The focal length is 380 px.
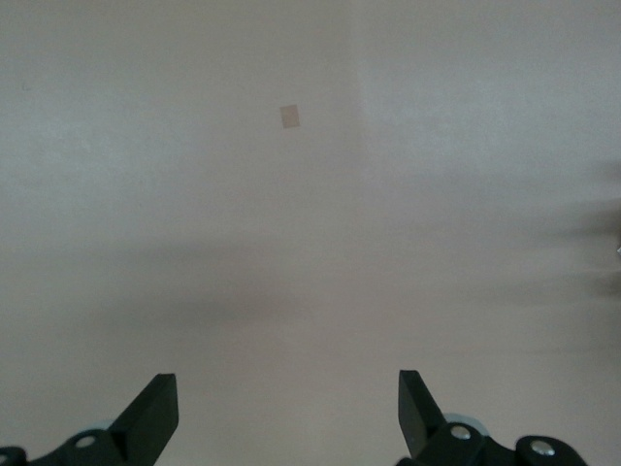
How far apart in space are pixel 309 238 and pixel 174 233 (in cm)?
19.9

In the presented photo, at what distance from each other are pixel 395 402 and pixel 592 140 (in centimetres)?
47.7

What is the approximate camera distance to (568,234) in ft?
1.772

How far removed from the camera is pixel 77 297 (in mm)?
571

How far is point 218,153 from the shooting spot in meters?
0.533

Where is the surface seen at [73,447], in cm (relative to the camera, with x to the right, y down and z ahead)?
(-6.5, 5.7, 10.1)

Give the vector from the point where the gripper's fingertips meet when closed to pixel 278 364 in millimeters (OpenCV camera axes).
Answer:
(-43, 135, 417)

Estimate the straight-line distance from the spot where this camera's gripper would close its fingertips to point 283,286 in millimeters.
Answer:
399

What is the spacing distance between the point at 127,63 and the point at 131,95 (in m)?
0.043

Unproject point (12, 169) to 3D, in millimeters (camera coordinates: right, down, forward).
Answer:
(-438, -99, 542)

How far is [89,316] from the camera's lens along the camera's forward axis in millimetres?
576

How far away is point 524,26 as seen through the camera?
49.7 cm

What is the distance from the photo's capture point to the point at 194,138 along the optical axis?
53.0 centimetres

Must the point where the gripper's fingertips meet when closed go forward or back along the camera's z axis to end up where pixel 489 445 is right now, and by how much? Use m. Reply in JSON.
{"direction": "back", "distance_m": 0.062}

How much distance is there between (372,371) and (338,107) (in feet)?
1.297

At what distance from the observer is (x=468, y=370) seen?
57.6cm

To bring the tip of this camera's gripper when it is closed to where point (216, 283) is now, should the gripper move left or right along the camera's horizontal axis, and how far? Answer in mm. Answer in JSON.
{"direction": "left", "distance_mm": 134}

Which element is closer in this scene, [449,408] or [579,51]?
[579,51]

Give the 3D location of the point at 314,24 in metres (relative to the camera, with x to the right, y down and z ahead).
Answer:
(0.002, -0.286, 0.502)

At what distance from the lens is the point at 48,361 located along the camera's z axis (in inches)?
23.19

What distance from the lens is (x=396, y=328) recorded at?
0.568 m

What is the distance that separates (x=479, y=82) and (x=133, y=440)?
21.96 inches

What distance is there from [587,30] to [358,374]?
575 mm

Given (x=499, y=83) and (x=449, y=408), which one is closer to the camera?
(x=499, y=83)

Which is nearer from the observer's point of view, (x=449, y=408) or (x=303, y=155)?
(x=303, y=155)
